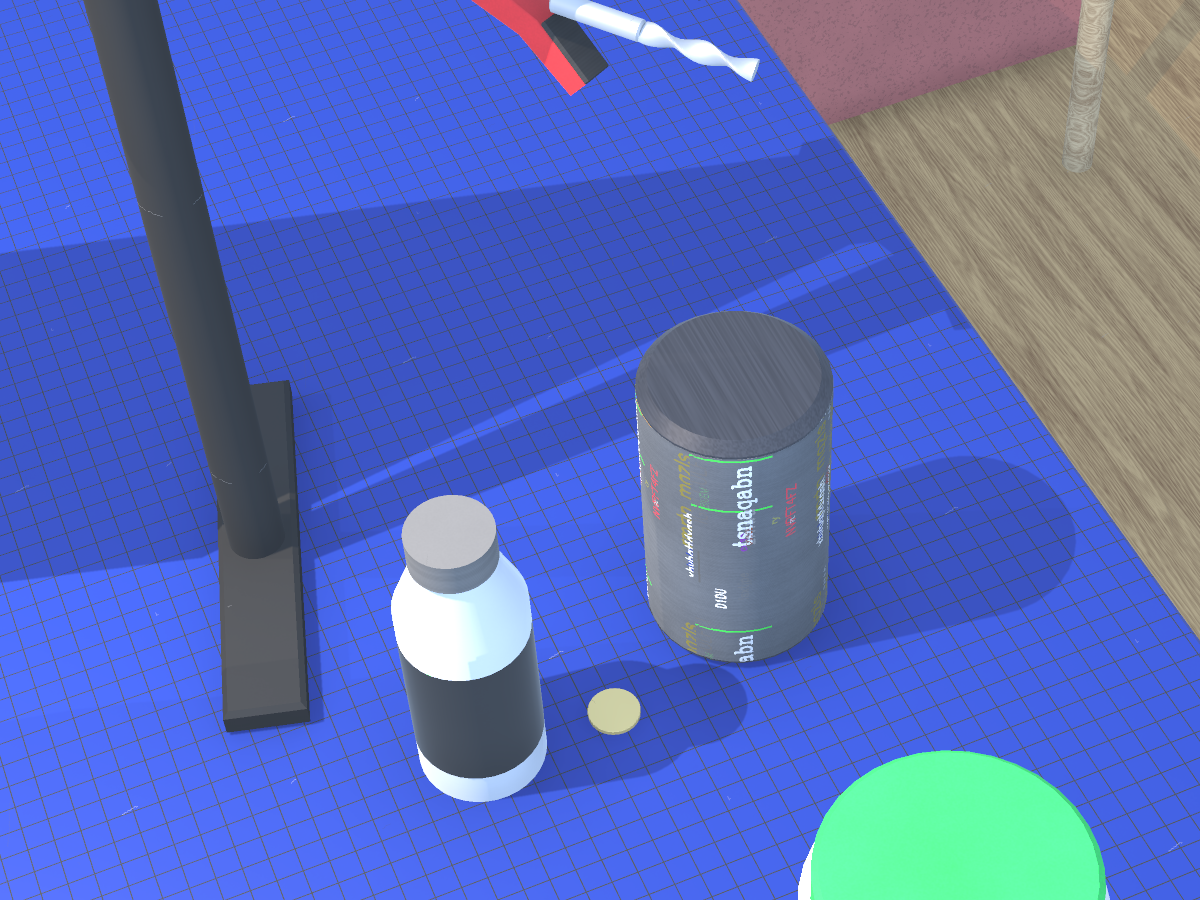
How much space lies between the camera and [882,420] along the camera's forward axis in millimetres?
955

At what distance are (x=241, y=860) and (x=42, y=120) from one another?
0.407 metres

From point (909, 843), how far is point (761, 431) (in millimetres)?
169

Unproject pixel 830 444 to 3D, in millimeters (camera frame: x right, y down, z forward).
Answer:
(78, -2, 826)

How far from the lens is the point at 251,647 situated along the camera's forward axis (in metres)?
0.885

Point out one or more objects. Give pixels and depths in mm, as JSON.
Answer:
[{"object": "can", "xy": [735, 483], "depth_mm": 802}, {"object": "coin", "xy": [614, 711], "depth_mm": 870}]

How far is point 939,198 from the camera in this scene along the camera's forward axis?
2.273 m

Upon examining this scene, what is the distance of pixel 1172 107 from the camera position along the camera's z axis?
233.8cm

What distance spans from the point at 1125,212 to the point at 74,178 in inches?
54.36

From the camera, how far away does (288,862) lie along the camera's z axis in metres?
0.839

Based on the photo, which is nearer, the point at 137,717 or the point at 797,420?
the point at 797,420

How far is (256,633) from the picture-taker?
0.889 metres

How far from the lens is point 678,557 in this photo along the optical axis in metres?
0.844

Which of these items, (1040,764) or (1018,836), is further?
(1040,764)

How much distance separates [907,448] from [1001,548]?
0.194 feet

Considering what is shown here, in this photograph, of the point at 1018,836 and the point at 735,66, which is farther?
the point at 735,66

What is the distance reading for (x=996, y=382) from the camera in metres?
0.965

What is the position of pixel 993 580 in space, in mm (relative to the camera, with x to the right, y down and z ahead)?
(145, 48, 902)
